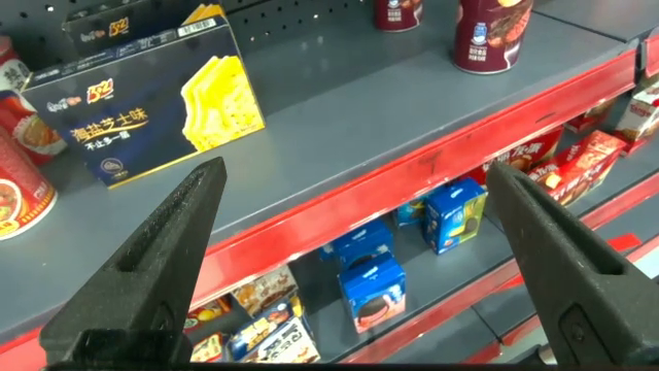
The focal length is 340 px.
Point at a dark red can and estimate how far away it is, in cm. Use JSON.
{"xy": [492, 20], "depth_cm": 31.6}
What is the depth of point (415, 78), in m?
0.369
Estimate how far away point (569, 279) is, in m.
0.082
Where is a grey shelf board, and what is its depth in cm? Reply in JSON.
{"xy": [365, 93], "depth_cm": 36.2}
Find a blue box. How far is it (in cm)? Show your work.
Position in the image: (372, 282)
Endpoints: (347, 304), (405, 278)
Size in the image = sqrt((405 - 347)^2 + (304 - 278)^2) = 64 px
Physical size: about 10.0 cm
Depth = focal length * physical size / size in the image = 340 * 10.0 / 64 = 53.1 cm
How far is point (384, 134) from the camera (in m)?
0.312
